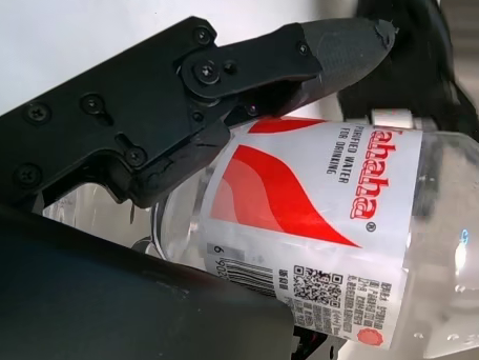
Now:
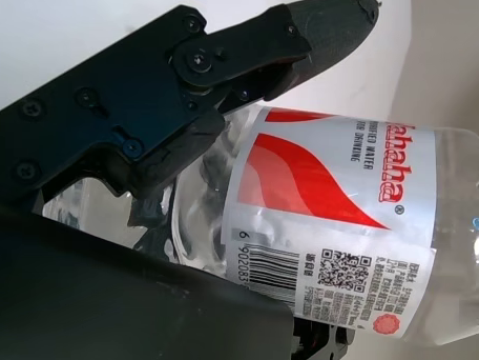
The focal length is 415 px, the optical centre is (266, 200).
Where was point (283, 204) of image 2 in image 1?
moved
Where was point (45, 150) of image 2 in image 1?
on the gripper
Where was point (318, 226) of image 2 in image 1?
moved
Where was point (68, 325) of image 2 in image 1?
on the gripper
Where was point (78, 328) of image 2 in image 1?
on the gripper
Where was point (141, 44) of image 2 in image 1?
on the gripper
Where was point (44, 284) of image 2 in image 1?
on the gripper
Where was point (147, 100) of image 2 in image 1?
moved
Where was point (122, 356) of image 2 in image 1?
on the gripper
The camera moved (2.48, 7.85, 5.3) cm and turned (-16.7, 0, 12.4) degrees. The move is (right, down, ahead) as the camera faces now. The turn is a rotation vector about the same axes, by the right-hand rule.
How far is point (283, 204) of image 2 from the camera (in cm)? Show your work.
In image 1: it moved, so can't triangulate
Depth ≈ 9.3 cm
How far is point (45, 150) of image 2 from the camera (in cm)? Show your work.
In image 1: it moves with the camera, so can't triangulate
Depth ≈ 6.9 cm
